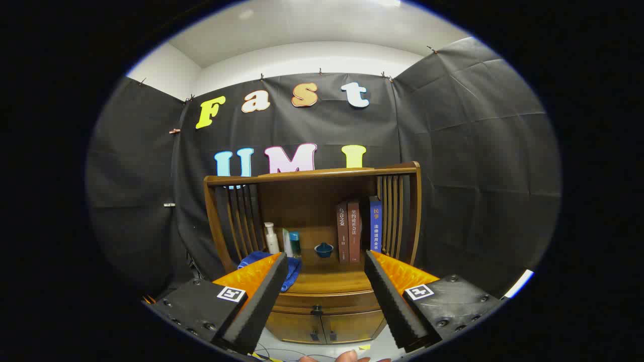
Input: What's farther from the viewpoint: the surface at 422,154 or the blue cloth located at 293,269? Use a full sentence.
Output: Ranking the surface at 422,154 and the blue cloth located at 293,269 by depth, the farther comes out as the surface at 422,154.
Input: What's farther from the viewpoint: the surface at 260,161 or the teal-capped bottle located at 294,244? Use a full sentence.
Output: Ranking the surface at 260,161 and the teal-capped bottle located at 294,244 by depth, the farther comes out as the surface at 260,161.
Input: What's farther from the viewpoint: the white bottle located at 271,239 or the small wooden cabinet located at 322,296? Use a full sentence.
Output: Ranking the white bottle located at 271,239 and the small wooden cabinet located at 322,296 by depth, the farther comes out as the white bottle.
